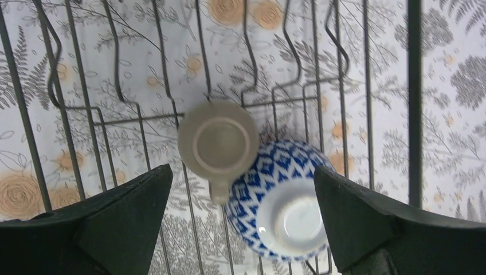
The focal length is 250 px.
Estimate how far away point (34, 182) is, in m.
0.227
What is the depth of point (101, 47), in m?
0.222
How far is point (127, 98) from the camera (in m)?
0.231
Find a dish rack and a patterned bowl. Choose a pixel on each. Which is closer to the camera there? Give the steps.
Dish rack: at (98, 124), depth ≈ 23.0 cm
Patterned bowl: at (272, 205), depth ≈ 19.1 cm
Compare the depths: 19.1 < 23.0
Answer: patterned bowl
